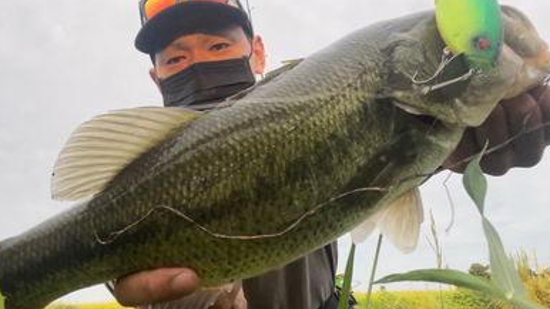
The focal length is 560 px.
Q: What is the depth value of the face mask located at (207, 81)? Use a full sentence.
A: From where the picture was taken, the face mask located at (207, 81) is about 737 mm away.
